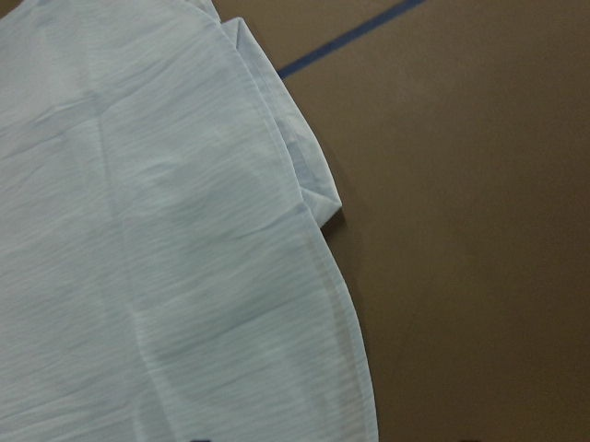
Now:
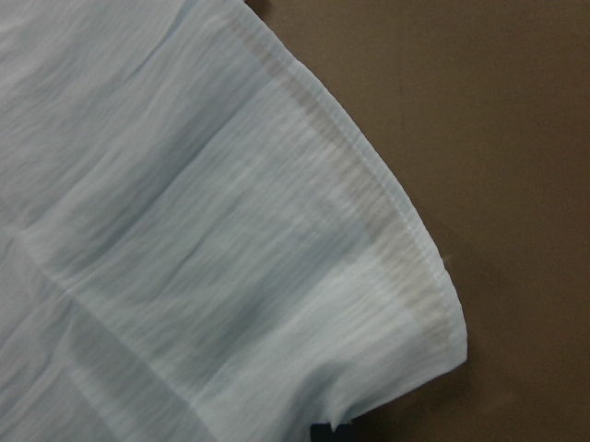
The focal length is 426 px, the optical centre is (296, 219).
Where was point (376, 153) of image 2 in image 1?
[369, 380]
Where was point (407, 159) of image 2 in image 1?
[387, 396]
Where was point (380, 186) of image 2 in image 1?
[361, 406]
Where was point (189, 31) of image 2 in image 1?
[283, 224]
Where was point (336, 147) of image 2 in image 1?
[345, 362]
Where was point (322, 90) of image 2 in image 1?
[352, 314]
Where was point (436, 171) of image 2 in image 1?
[403, 416]
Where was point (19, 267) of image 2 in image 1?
[125, 336]
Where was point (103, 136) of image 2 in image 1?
[203, 272]
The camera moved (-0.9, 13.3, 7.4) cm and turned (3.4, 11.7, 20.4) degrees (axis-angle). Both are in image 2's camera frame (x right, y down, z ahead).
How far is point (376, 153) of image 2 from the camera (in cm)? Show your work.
Match in image 1: (369, 380)
Lens distortion: small
Corrected for the turn = (369, 380) rotated by (-3.4, -11.7, -20.4) degrees = (339, 384)
Shift in y = 384 - 153 = 231 px
Pixels from centre = 384 - 219 = 165 px
Depth = (focal length * move down - pixels from centre * move ahead) / shift = (426 * 13.3 - 165 * 7.4) / 231 = (5665.8 - 1221) / 231 = 4444.8 / 231 = 19.2 cm
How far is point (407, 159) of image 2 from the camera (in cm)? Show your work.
Match in image 1: (387, 396)
Lens distortion: small
Corrected for the turn = (387, 396) rotated by (-3.4, -11.7, -20.4) degrees = (361, 391)
Shift in y = 391 - 159 = 232 px
Pixels from centre = 391 - 219 = 172 px
Depth = (focal length * move down - pixels from centre * move ahead) / shift = (426 * 13.3 - 172 * 7.4) / 232 = (5665.8 - 1272.8) / 232 = 4393 / 232 = 18.9 cm
